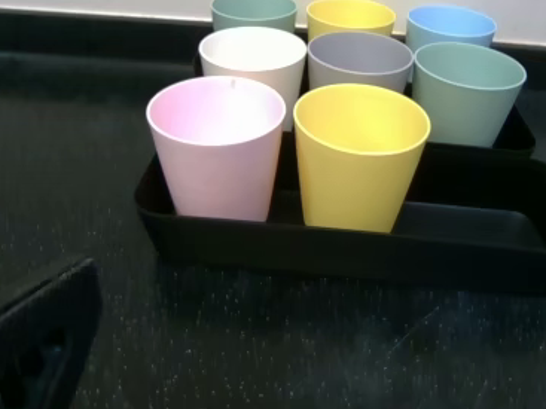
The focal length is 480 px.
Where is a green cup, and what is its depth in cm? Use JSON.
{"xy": [478, 66], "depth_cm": 36.4}
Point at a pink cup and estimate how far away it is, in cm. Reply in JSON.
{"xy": [216, 113], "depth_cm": 29.3}
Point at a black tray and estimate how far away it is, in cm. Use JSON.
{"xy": [497, 232], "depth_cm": 32.7}
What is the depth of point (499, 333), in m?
0.262
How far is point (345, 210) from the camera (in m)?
0.266
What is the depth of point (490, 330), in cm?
26.3
